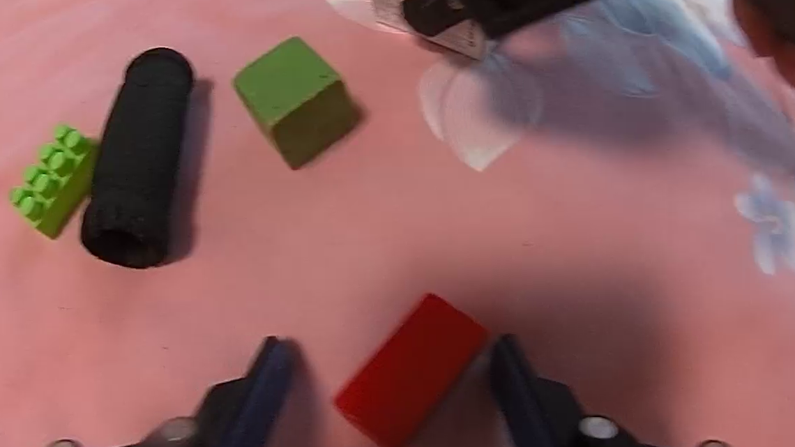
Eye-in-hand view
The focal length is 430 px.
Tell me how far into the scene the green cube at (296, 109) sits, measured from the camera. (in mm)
The camera is 126 millimeters from the green cube at (296, 109).
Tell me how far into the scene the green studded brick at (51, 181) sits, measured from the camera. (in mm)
The camera is 126 millimeters from the green studded brick at (51, 181).
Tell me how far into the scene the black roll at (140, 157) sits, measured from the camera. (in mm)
The camera is 123 millimeters from the black roll at (140, 157).
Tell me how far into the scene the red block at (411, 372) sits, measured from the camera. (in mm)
The camera is 99 millimeters from the red block at (411, 372).
